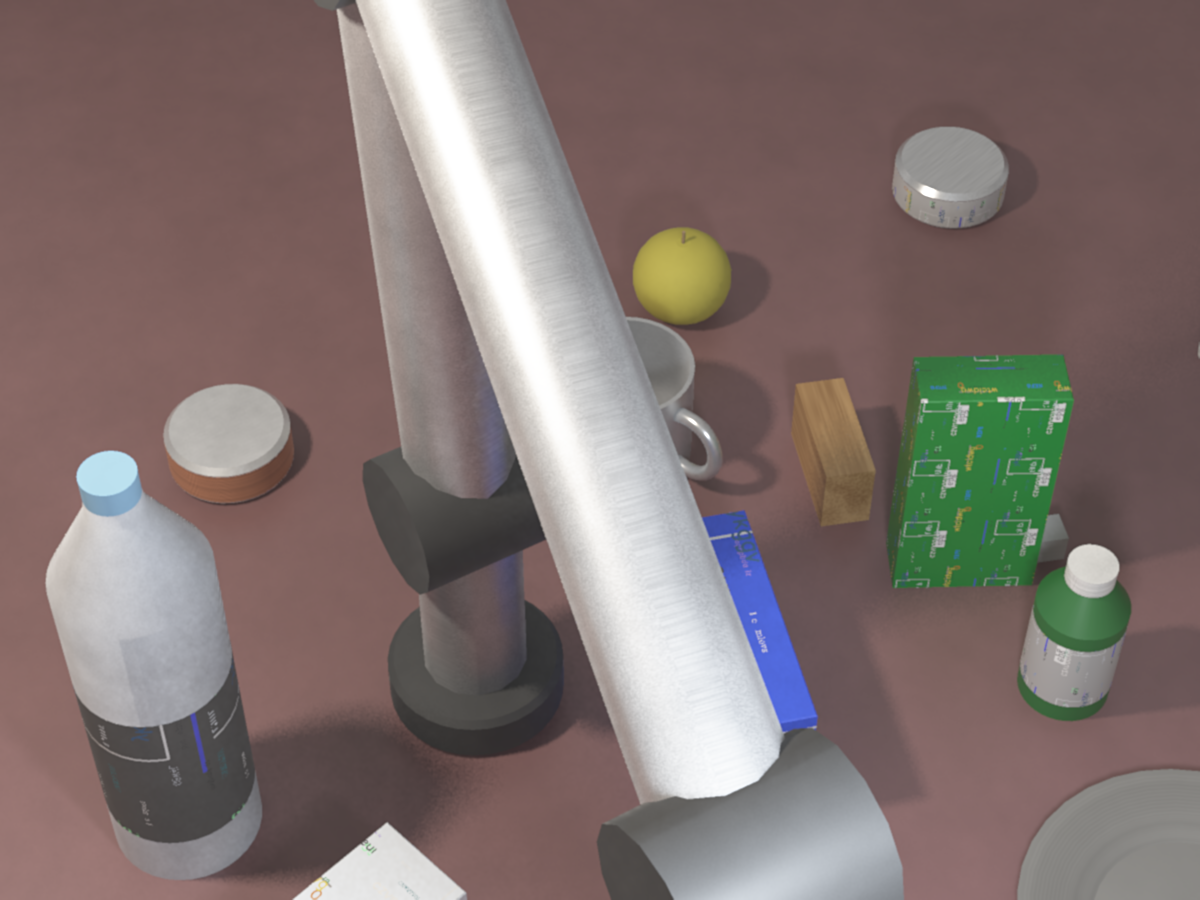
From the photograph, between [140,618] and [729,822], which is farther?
[140,618]

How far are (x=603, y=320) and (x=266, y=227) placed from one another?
2.707 ft

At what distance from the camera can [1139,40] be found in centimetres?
187.8

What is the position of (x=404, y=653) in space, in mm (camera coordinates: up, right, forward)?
(-126, -121, 1411)

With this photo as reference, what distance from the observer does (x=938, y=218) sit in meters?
1.714

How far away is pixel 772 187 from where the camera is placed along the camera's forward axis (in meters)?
1.755

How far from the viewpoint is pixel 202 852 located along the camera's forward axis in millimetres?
1327

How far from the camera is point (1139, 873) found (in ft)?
4.407

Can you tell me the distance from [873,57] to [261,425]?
63.2 centimetres

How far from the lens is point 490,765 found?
139.8cm

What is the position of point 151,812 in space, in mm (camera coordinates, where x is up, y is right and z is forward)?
(-205, -253, 1291)

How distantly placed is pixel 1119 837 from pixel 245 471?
0.606 m

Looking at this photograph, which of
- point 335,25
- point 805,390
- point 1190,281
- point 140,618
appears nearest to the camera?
point 140,618

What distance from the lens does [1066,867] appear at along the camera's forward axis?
52.66 inches

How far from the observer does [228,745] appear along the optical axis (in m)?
1.281

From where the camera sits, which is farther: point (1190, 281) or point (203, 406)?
point (1190, 281)

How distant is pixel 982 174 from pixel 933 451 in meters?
0.391
